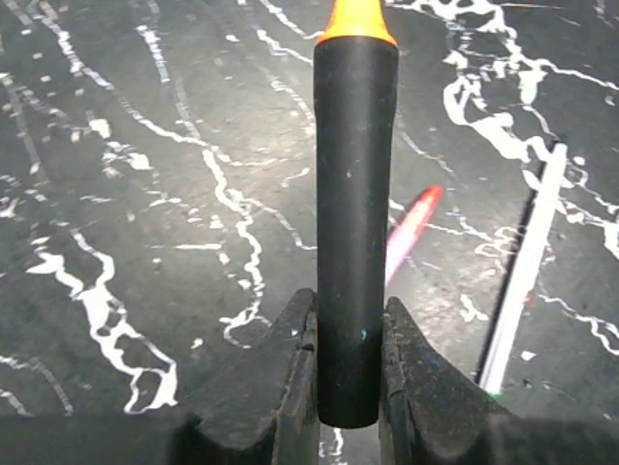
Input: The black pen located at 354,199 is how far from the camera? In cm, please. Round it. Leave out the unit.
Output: 11
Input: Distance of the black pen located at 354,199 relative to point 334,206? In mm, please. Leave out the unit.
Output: 4
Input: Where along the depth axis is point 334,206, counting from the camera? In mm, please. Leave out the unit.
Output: 115
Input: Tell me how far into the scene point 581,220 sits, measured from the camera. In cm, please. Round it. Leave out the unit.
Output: 29
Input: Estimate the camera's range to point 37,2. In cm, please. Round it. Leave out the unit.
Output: 27
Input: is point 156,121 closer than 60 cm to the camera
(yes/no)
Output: Yes
